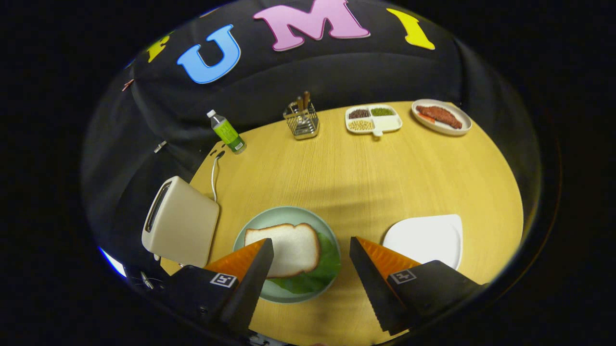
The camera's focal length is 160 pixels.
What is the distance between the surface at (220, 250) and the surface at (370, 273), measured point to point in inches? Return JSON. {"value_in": 12.9}
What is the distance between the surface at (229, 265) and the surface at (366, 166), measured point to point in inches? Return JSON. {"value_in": 12.0}
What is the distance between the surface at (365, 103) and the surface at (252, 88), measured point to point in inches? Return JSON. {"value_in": 18.3}
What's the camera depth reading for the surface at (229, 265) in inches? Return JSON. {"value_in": 3.4}
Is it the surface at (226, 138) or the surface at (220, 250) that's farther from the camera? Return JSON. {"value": "surface at (226, 138)"}
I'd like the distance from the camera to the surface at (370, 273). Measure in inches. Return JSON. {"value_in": 3.4}
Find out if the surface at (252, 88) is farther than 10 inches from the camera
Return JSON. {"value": true}
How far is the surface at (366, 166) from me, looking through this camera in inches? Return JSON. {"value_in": 12.5}
